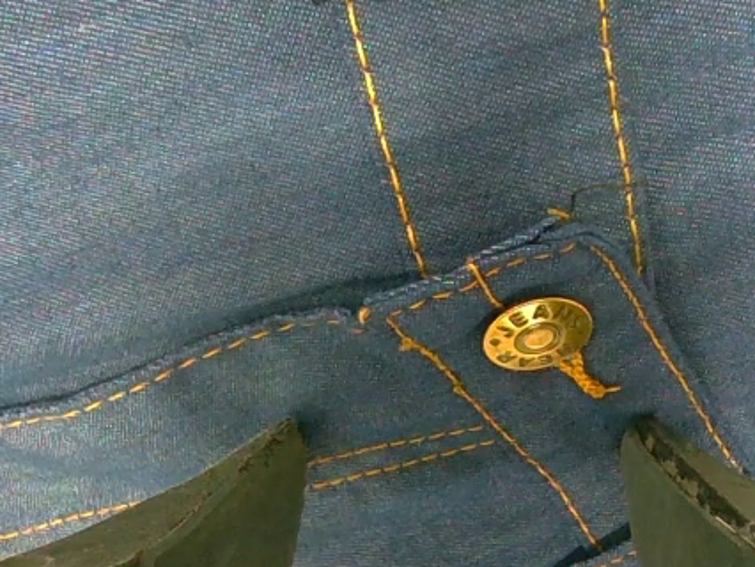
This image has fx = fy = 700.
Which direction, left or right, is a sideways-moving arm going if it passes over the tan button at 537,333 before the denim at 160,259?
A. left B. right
A

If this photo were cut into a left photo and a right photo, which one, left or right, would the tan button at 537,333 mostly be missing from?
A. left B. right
A

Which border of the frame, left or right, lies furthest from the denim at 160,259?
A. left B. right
B

